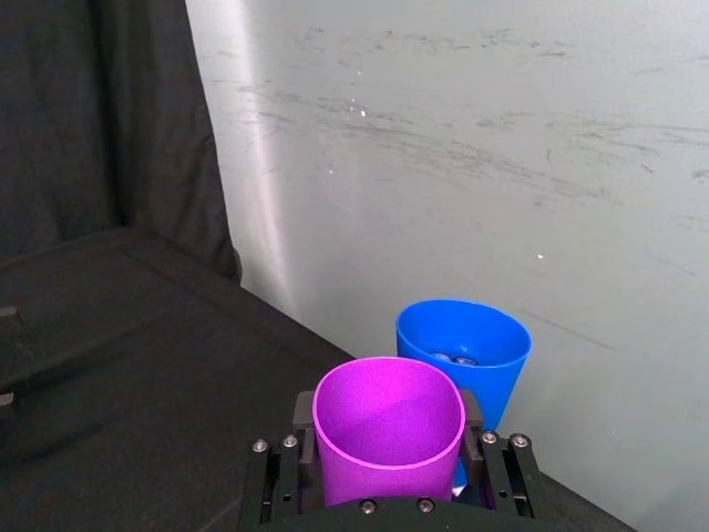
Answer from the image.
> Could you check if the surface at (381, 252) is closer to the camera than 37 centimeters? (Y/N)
N
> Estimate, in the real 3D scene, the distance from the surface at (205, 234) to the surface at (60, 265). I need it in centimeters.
26.3
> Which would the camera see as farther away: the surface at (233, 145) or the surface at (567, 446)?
surface at (233, 145)
